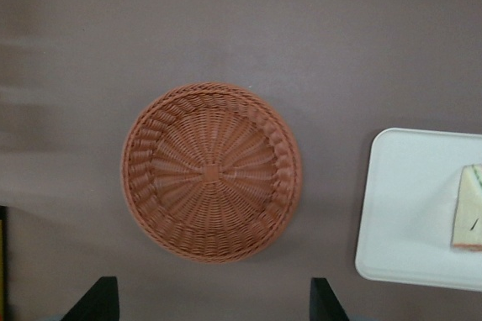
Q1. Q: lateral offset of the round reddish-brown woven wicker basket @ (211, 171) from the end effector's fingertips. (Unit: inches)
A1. left 1.4 inches

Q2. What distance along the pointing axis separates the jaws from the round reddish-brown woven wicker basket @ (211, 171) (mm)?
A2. around 404 millimetres

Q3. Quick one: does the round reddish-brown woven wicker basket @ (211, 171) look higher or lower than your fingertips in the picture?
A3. higher

